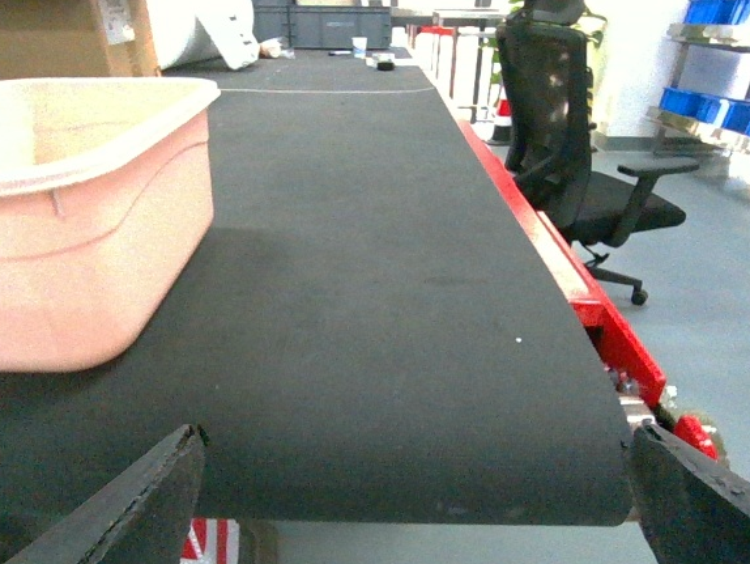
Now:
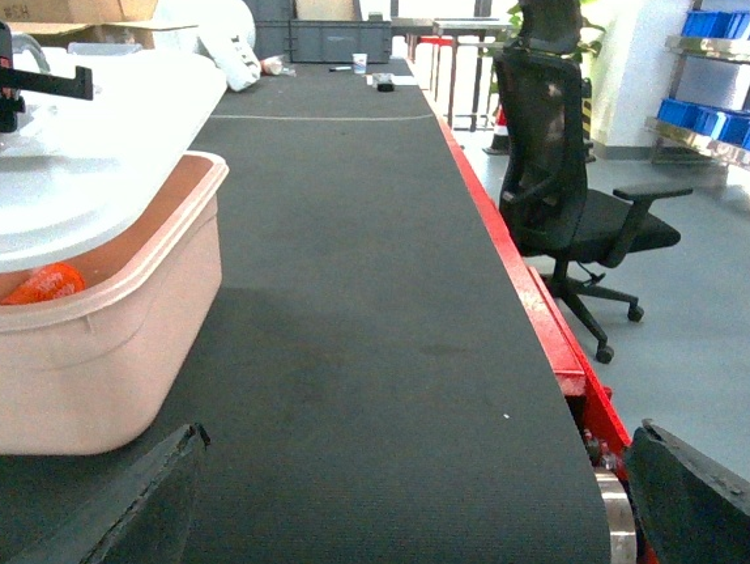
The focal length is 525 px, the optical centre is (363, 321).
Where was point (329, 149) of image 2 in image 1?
[328, 116]
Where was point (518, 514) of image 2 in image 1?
[534, 433]
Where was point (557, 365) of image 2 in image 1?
[572, 296]
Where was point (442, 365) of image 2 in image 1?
[448, 296]
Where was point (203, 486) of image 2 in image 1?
[187, 404]
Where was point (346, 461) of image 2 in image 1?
[345, 382]
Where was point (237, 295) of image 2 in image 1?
[229, 233]
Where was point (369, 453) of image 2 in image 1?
[370, 374]
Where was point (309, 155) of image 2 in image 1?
[307, 119]
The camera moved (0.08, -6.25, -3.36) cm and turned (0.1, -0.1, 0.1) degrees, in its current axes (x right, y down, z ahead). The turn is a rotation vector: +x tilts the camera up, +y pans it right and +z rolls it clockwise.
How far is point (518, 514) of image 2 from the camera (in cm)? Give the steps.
In image 1: (534, 433)
Lens distortion: small
Corrected for the turn = (534, 433) rotated by (-0.1, 0.1, -0.1) degrees = (535, 434)
Parallax in y = 434 - 514 = -80 px
Pixels from centre = 434 - 321 = 113 px
Depth = (focal length × move down - pixels from centre × move ahead) / parallax = (525 × (-6.25) - 113 × (-3.36)) / (-80) = (-3281.25 - (-379.68)) / (-80) = -2901.57 / (-80) = 36.3 cm
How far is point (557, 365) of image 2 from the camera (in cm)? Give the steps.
In image 1: (572, 296)
Lens distortion: small
Corrected for the turn = (572, 296) rotated by (-0.1, 0.1, -0.1) degrees = (573, 297)
Parallax in y = 297 - 365 = -68 px
Pixels from centre = 297 - 321 = -24 px
Depth = (focal length × move down - pixels from centre × move ahead) / parallax = (525 × (-6.25) - (-24) × (-3.36)) / (-68) = (-3281.25 - 80.64) / (-68) = -3361.89 / (-68) = 49.4 cm
